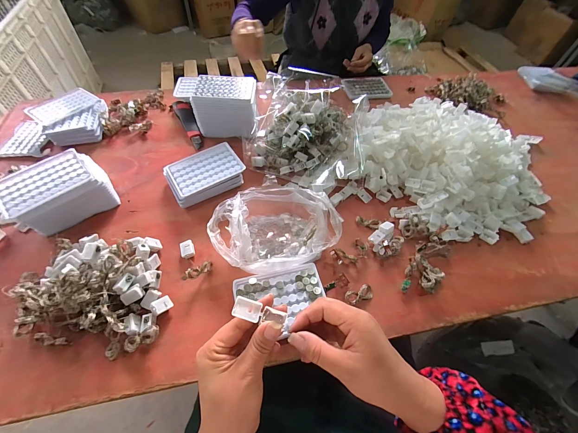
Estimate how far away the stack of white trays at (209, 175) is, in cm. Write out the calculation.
Edges: (170, 189), (240, 160)
Physical size ≈ 15.1 cm
Size in pixels = √((240 − 170)² + (189 − 160)²) = 76 px
Focal length ≈ 270 px
Distance from the camera = focal length × physical size ÷ size in pixels = 270 × 15.1 ÷ 76 = 53.6 cm
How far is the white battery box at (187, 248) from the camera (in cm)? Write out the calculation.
Edges: (187, 239), (187, 259)
Physical size ≈ 3.2 cm
Size in pixels = 259 − 239 = 20 px
Distance from the camera = focal length × physical size ÷ size in pixels = 270 × 3.2 ÷ 20 = 43.2 cm
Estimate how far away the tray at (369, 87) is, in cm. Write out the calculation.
Edges: (343, 89), (388, 87)
Physical size ≈ 13.0 cm
Size in pixels = √((388 − 343)² + (89 − 87)²) = 45 px
Distance from the camera = focal length × physical size ÷ size in pixels = 270 × 13.0 ÷ 45 = 78.0 cm
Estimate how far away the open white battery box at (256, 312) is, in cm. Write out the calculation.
Edges: (233, 305), (285, 322)
Physical size ≈ 5.5 cm
Size in pixels = √((285 − 233)² + (322 − 305)²) = 55 px
Distance from the camera = focal length × physical size ÷ size in pixels = 270 × 5.5 ÷ 55 = 27.0 cm
